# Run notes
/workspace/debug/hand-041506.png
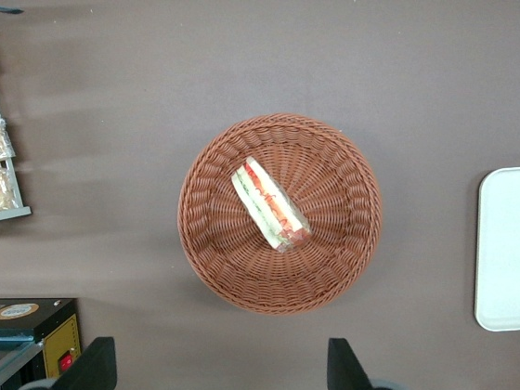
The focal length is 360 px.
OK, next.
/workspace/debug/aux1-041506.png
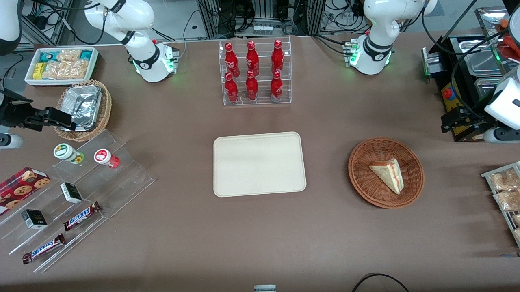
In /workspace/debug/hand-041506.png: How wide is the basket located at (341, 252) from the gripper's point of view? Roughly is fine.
293 mm
